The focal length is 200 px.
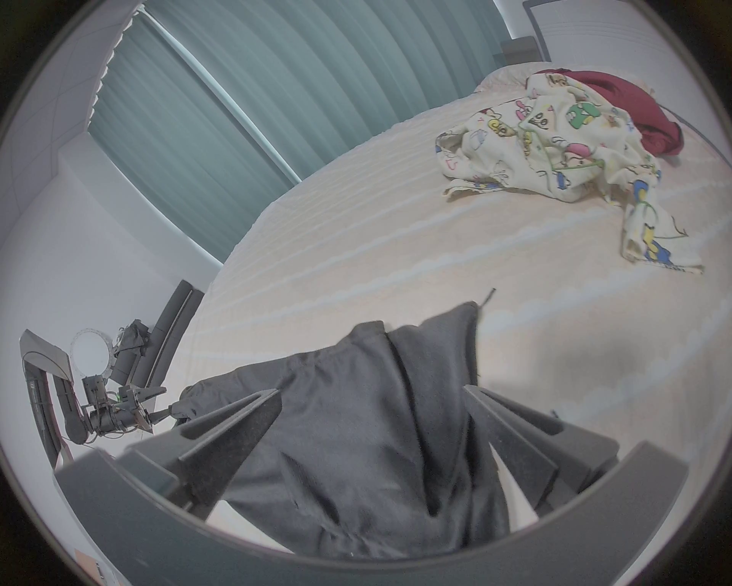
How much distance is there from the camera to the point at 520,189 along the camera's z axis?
0.618 ft

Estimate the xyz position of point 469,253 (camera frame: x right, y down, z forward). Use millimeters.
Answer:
(105, -39, 185)

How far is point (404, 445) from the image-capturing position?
109 millimetres

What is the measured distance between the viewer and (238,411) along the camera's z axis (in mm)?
61

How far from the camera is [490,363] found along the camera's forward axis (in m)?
0.124

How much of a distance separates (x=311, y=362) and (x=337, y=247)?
20.3 centimetres

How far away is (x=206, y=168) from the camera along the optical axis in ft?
3.988

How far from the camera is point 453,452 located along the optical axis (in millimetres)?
95

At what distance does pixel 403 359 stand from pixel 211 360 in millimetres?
466

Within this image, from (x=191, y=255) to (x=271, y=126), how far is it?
5.510 feet

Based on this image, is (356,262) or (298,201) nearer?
(356,262)

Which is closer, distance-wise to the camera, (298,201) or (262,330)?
(262,330)

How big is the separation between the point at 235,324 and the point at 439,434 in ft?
1.475

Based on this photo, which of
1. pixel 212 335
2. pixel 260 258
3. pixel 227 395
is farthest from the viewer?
pixel 260 258

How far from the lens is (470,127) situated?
0.696 feet

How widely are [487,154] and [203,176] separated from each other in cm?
209.2

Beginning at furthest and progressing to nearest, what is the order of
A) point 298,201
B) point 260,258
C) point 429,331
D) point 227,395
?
1. point 298,201
2. point 260,258
3. point 227,395
4. point 429,331

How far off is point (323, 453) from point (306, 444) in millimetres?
20

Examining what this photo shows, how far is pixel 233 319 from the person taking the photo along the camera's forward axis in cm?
42.1

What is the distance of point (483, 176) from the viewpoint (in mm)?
211

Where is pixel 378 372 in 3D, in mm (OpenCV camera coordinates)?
(10, 62, 148)

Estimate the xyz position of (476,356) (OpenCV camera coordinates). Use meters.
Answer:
(0.083, 0.047, 0.132)

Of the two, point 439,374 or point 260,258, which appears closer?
point 439,374
